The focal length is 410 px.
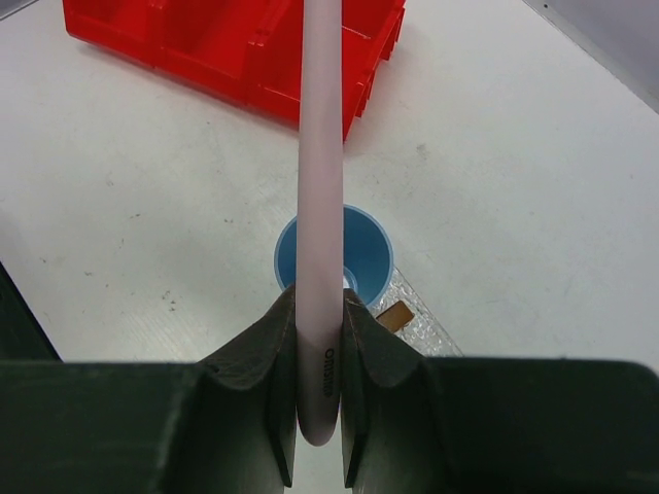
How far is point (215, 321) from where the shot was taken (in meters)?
0.412

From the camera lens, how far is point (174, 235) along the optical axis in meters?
0.438

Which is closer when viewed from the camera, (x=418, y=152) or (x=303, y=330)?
(x=303, y=330)

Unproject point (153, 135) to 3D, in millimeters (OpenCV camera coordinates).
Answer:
(-203, -129, 472)

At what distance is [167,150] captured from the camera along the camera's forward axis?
467 mm

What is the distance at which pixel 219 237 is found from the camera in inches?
17.22

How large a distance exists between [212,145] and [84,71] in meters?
0.198

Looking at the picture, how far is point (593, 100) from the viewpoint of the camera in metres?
0.488

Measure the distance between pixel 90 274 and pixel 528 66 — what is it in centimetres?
56.8

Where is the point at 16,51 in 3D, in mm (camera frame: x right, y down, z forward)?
(-391, -244, 506)

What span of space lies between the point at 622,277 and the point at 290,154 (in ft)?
1.261

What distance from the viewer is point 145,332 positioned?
0.409m

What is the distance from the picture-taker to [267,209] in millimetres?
447

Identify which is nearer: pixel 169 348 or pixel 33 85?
pixel 169 348

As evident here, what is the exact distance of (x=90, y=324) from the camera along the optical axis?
0.411 metres

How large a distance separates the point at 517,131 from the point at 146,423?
0.527m

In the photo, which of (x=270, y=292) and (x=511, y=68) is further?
(x=511, y=68)

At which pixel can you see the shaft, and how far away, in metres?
[320,154], 0.110 metres
